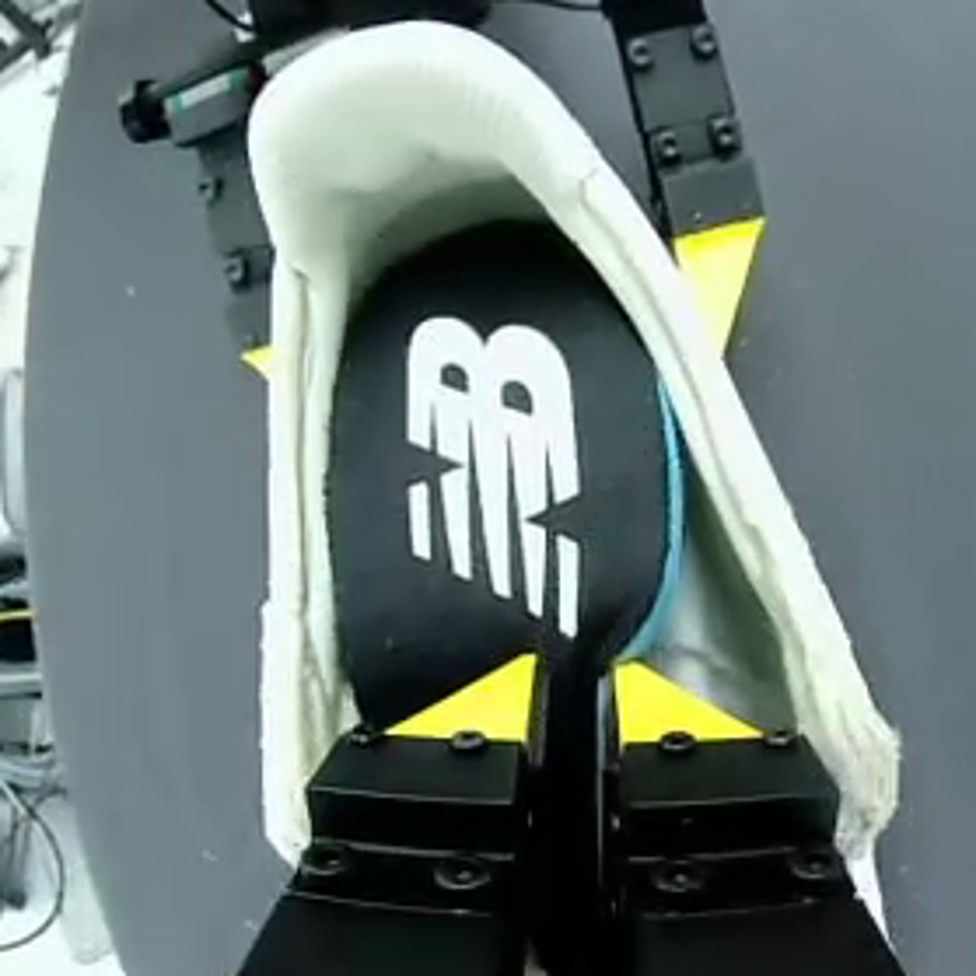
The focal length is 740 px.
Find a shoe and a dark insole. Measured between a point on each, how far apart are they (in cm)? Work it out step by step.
Shoe: at (484, 309), depth: about 12.5 cm
Dark insole: at (498, 498), depth: about 11.7 cm
Difference in the image plane: about 3.1 cm
Depth difference = 12.5 - 11.7 = 0.8 cm
Total distance = sqrt(difference in the image plane^2 + depth difference^2) = sqrt(3.1^2 + 0.8^2) = 3.2 cm
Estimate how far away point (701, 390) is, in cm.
10.5
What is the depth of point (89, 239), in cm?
23.4
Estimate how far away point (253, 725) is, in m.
0.18
